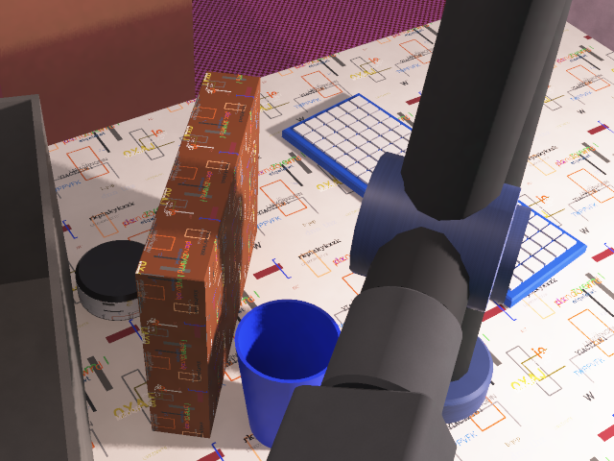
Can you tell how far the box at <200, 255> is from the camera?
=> 683 mm
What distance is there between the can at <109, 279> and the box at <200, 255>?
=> 234 mm
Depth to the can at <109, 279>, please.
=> 886 mm
